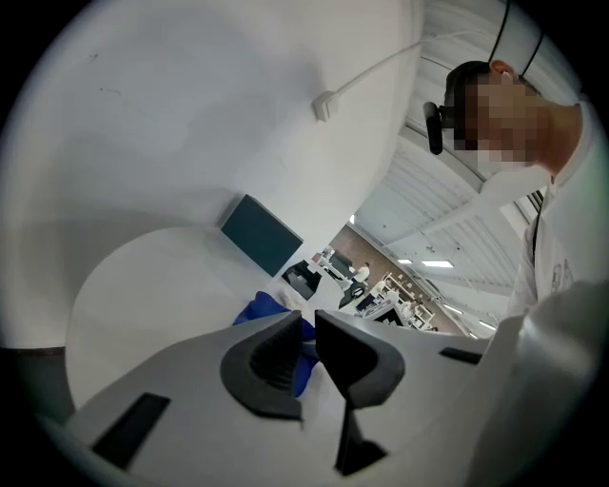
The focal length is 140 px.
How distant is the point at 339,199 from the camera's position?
119.2 cm

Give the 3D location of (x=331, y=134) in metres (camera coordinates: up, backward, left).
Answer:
(0.476, -0.544, -0.117)

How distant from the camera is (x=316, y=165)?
63.6 centimetres

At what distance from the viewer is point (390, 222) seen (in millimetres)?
3312

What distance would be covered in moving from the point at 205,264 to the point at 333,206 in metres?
1.106

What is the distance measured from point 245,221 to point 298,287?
0.292m

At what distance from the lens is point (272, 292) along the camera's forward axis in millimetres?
366

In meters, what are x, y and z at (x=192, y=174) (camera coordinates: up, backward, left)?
(0.164, -0.277, 0.273)

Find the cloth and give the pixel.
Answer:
(259, 309)

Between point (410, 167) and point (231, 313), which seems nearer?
point (231, 313)

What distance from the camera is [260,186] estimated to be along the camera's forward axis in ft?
1.571

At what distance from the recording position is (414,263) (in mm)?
3752

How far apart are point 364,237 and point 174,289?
431.4cm

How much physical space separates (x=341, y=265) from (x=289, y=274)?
3.254m

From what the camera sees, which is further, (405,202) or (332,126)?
(405,202)

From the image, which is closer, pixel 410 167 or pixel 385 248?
pixel 410 167

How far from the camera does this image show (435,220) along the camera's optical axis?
193.6 centimetres

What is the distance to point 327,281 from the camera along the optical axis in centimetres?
87.6
